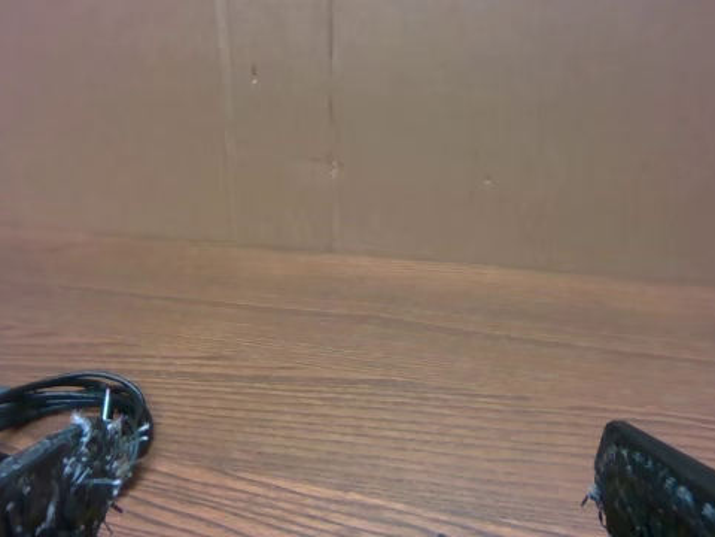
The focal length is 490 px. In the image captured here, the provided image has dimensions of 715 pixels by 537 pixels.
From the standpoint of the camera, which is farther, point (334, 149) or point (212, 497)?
point (334, 149)

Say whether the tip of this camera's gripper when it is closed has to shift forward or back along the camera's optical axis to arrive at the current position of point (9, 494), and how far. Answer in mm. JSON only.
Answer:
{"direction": "back", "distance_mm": 29}

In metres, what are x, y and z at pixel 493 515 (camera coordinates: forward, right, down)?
(0.295, 0.084, 0.152)

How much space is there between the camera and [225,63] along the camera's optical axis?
0.599 m

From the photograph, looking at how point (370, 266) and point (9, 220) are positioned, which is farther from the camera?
point (9, 220)

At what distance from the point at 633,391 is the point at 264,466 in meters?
0.305

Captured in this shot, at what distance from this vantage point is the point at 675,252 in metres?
0.571

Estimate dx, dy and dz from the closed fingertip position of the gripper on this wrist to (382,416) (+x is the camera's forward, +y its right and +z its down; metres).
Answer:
(0.278, 0.018, 0.080)

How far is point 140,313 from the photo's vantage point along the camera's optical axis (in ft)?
1.694

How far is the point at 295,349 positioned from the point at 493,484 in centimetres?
21.3

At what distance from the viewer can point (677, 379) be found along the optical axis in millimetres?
413

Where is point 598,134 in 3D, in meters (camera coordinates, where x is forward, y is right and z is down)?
(0.538, 0.272, -0.151)

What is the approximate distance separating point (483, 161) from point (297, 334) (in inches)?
11.91

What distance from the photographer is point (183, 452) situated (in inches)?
13.43

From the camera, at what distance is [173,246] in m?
0.686

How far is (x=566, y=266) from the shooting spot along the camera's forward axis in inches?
23.86

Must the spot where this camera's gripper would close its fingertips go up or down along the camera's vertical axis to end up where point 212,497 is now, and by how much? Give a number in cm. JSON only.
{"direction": "down", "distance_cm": 11.1}

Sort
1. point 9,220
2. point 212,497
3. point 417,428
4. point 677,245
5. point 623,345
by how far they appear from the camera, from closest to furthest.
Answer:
point 212,497, point 417,428, point 623,345, point 677,245, point 9,220

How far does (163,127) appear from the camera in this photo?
65.0 centimetres

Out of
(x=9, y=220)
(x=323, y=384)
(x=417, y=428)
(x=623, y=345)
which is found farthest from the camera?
(x=9, y=220)

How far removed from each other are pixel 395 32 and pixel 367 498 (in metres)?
0.478

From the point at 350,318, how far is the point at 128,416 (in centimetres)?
22.9

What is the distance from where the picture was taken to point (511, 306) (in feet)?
1.738

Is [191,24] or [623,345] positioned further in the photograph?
[191,24]

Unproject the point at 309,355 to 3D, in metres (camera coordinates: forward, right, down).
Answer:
(0.448, -0.045, 0.080)

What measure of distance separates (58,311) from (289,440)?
12.97 inches

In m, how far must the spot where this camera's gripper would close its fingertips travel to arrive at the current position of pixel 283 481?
0.253
